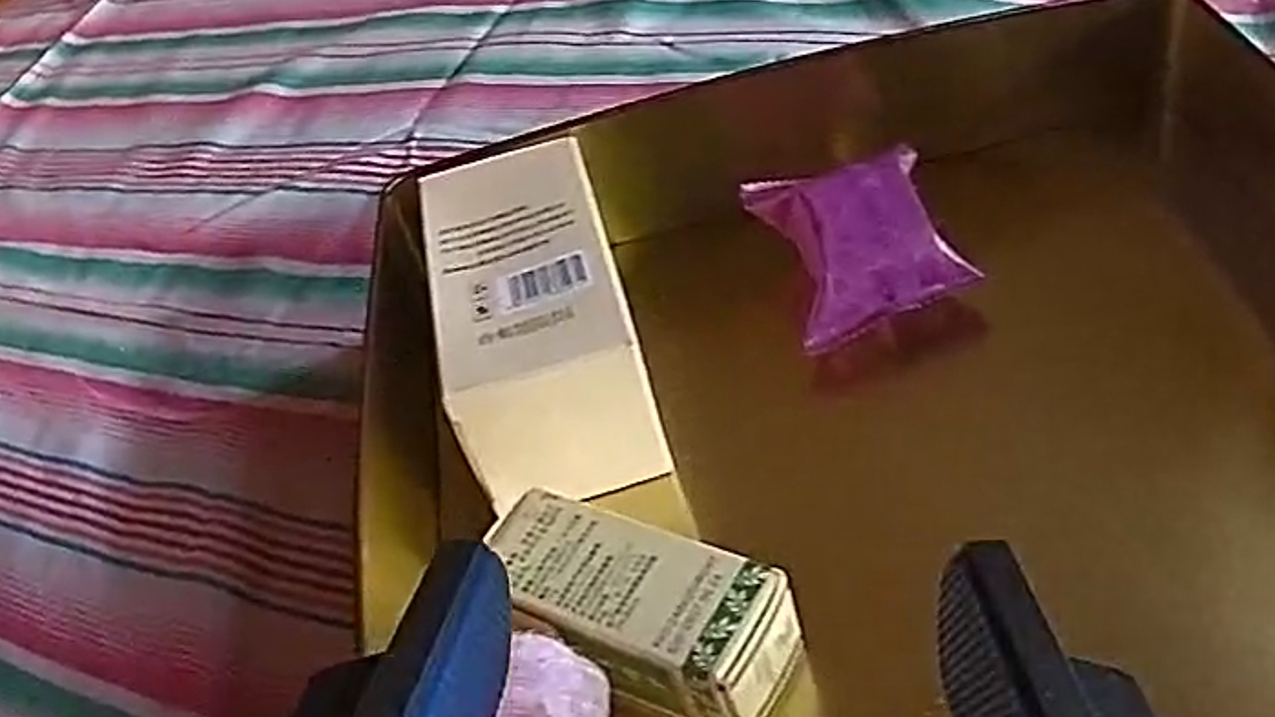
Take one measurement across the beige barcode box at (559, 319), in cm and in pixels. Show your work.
True size: about 4.9 cm
Edges: (439, 355), (625, 301)
Apparent size = sqrt((625 - 439)^2 + (355 - 301)^2) = 194 px
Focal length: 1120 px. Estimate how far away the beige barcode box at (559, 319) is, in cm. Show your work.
Distance from the camera = focal length * true size / apparent size = 1120 * 4.9 / 194 = 28.3 cm
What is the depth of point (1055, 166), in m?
0.369
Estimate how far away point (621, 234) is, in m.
0.374
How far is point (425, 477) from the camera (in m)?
0.284
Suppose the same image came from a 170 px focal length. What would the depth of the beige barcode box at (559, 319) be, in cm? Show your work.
Distance from the camera = focal length * true size / apparent size = 170 * 4.9 / 194 = 4.3 cm
